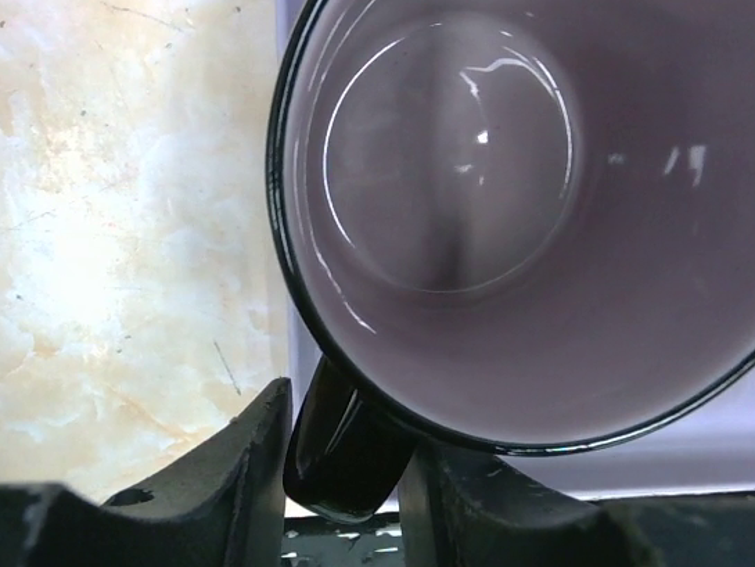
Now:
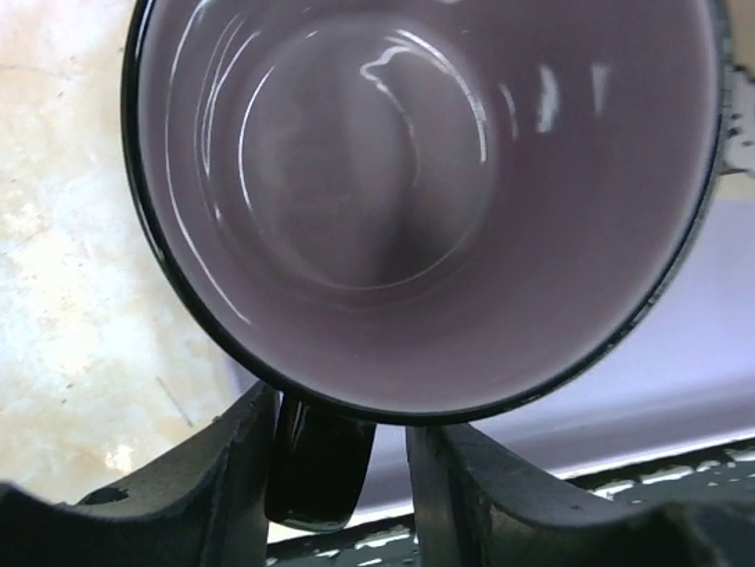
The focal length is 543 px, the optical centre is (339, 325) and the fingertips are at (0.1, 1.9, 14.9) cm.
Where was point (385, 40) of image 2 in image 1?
[502, 50]
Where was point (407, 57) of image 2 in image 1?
[516, 71]
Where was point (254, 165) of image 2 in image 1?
[337, 145]
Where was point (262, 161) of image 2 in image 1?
[346, 143]
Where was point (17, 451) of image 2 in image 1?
[66, 391]
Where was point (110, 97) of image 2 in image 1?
[216, 55]
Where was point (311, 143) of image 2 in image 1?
[398, 134]
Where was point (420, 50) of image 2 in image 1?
[533, 68]
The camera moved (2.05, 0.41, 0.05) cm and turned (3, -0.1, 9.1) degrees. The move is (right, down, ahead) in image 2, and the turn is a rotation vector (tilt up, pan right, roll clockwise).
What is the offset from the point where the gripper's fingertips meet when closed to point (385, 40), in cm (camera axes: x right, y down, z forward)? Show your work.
Match in image 1: (502, 50)
Lens distortion: small
Corrected for the turn = (502, 50) rotated by (-3, 0.1, -9.1) degrees = (457, 63)
Disparity in x = 457 - 385 = 72 px
Pixels from centre = 457 - 339 = 118 px
Depth = (focal length · move right - pixels from centre · move ahead) / disparity = (543 · 2.05 - 118 · 0.05) / 72 = (1113.15 - 5.9) / 72 = 1107.25 / 72 = 15.4 cm
Right of the camera = (x - centre x) · depth / focal length = (385 - 339) · 15.4 / 543 = 1.3 cm
Down from the camera = (y - centre y) · depth / focal length = (40 - 325) · 15.4 / 543 = -8.1 cm
From the fingertips = (right, down, depth) - fingertips = (1.3, -8.1, 15.4) - (0.1, 1.9, 14.9) = (1.2, -10.0, 0.5) cm
Would the fingertips close on that exact spot? no
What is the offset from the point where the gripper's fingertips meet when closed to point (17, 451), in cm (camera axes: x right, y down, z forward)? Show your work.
Match in image 1: (66, 391)
Lens distortion: small
Corrected for the turn = (66, 391) rotated by (-3, 0.1, -9.1) degrees = (81, 463)
Disparity in x = 81 - 17 = 64 px
Pixels from centre = 81 - 339 = -258 px
Depth = (focal length · move right - pixels from centre · move ahead) / disparity = (543 · 2.05 - (-258) · 0.05) / 64 = (1113.15 - (-12.9)) / 64 = 1126.05 / 64 = 17.6 cm
Right of the camera = (x - centre x) · depth / focal length = (17 - 339) · 17.6 / 543 = -10.4 cm
Down from the camera = (y - centre y) · depth / focal length = (451 - 325) · 17.6 / 543 = 4.1 cm
From the fingertips = (right, down, depth) - fingertips = (-10.4, 4.1, 17.6) - (0.1, 1.9, 14.9) = (-10.5, 2.2, 2.7) cm
Would the fingertips close on that exact spot? no
